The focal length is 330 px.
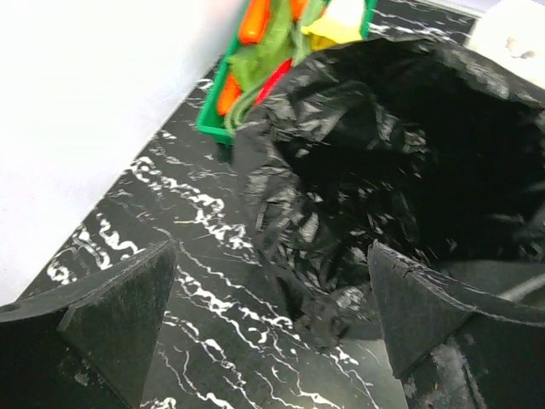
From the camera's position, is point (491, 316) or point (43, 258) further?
point (43, 258)

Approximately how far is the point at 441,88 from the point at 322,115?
0.11 m

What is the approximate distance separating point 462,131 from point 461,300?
0.951 feet

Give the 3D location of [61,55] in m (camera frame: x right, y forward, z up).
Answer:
(-0.288, 0.445, 0.206)

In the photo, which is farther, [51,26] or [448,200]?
[51,26]

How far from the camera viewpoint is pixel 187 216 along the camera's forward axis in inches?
22.97

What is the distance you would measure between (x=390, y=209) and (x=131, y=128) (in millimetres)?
473

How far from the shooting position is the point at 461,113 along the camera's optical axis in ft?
1.01

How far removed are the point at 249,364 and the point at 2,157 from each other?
44.8 centimetres

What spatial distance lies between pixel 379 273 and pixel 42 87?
0.51 m

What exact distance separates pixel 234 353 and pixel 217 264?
0.453 feet

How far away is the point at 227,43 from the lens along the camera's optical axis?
2.306 feet

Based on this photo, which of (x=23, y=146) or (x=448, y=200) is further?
(x=23, y=146)

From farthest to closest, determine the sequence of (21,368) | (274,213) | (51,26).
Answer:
1. (51,26)
2. (274,213)
3. (21,368)

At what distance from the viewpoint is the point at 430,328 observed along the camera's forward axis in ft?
0.30

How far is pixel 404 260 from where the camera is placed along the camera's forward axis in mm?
120

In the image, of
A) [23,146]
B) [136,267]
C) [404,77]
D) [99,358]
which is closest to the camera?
[99,358]

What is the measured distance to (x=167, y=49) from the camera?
58.4 centimetres

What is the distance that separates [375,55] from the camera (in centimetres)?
30.6

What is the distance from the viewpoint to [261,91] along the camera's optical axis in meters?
0.57

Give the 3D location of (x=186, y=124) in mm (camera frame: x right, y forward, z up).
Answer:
(-173, 653, 163)

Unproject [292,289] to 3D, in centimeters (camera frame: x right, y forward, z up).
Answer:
(1.3, 22.6, -5.5)

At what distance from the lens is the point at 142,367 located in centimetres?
11.5
